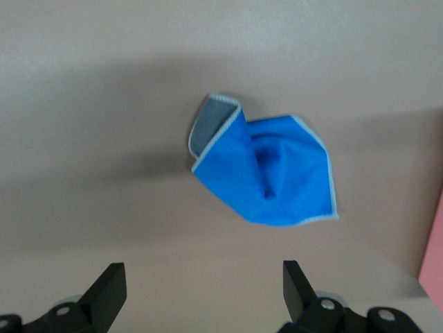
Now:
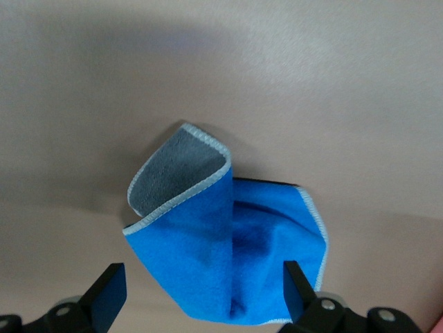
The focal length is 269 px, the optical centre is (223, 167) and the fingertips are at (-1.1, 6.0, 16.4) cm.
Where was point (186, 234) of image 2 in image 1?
[226, 157]
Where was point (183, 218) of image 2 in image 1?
[222, 147]
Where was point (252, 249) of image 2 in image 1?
[270, 159]
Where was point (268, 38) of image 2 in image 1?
[243, 31]
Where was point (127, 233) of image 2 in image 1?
[194, 169]
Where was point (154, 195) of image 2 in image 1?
[203, 140]
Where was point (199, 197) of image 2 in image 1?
[228, 131]
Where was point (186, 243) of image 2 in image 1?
[228, 162]
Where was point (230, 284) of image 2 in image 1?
[260, 180]
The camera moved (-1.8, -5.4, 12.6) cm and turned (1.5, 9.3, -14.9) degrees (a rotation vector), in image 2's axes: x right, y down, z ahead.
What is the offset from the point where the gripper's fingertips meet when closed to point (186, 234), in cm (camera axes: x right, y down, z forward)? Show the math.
Same point in image 1: (226, 157)
Lens distortion: small
Corrected for the turn = (226, 157) rotated by (-1.5, -9.3, 14.9) degrees = (184, 159)
Shift in y = 159 − 234 = -75 px
Pixels from centre = 159 − 167 = -8 px
Depth = (focal length × move down − pixels from centre × move ahead) / shift = (269 × (-5.4) − (-8) × 12.6) / (-75) = (-1452.6 − (-100.8)) / (-75) = -1351.8 / (-75) = 18.0 cm
Right of the camera = (x − centre x) × depth / focal length = (186 − 223) × 18.0 / 269 = -2.5 cm
Down from the camera = (y − centre y) × depth / focal length = (234 − 167) × 18.0 / 269 = 4.5 cm
Offset = (right, down, depth) − fingertips = (-2.5, 4.5, 18.0) − (-1.1, 6.0, 16.4) = (-1.4, -1.5, 1.6) cm
Between the fingers? no
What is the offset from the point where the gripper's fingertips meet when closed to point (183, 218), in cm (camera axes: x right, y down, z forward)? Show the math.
Same point in image 1: (222, 147)
Lens distortion: small
Corrected for the turn = (222, 147) rotated by (-1.5, -9.3, 14.9) degrees = (183, 149)
Shift in y = 149 − 218 = -69 px
Pixels from centre = 149 − 167 = -18 px
Depth = (focal length × move down − pixels from centre × move ahead) / shift = (269 × (-5.4) − (-18) × 12.6) / (-69) = (-1452.6 − (-226.8)) / (-69) = -1225.8 / (-69) = 17.8 cm
Right of the camera = (x − centre x) × depth / focal length = (183 − 223) × 17.8 / 269 = -2.6 cm
Down from the camera = (y − centre y) × depth / focal length = (218 − 167) × 17.8 / 269 = 3.4 cm
Offset = (right, down, depth) − fingertips = (-2.6, 3.4, 17.8) − (-1.1, 6.0, 16.4) = (-1.5, -2.6, 1.4) cm
Between the fingers? no
